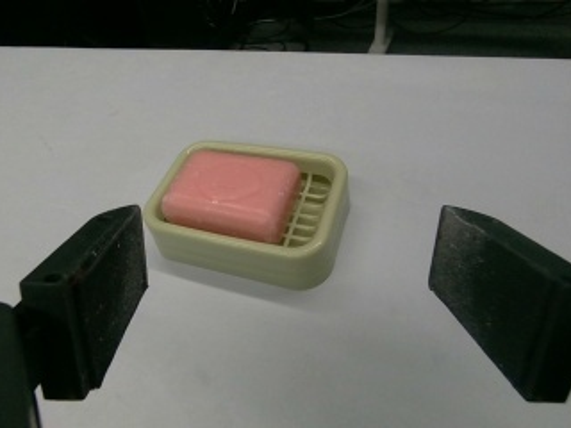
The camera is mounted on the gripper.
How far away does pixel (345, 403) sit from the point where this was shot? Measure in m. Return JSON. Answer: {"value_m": 0.192}
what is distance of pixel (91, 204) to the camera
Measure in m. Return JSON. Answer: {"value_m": 0.301}
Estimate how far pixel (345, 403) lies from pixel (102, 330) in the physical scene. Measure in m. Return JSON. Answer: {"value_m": 0.153}
